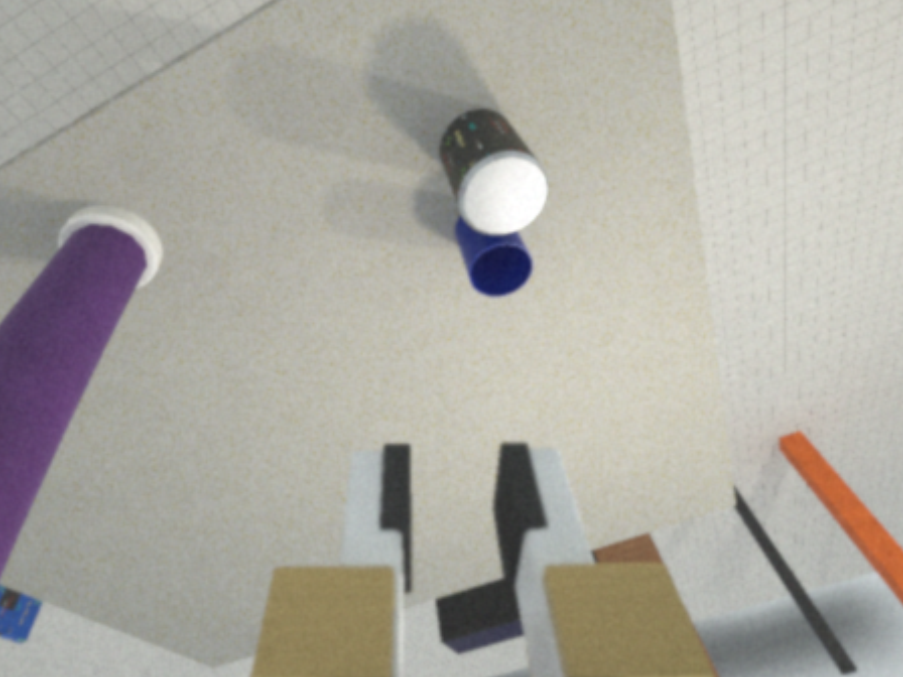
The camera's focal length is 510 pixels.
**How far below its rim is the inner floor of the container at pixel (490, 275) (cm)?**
approx. 7.5 centimeters

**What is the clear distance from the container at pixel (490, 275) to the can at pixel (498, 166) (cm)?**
approx. 2.6 centimeters

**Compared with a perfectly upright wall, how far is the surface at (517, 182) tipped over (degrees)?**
approx. 90 degrees

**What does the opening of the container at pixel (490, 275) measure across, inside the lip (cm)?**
approx. 6.1 centimeters

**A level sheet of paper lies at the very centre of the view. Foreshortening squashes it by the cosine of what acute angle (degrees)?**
approx. 44 degrees

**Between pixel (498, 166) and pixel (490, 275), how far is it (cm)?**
approx. 16.5 centimeters

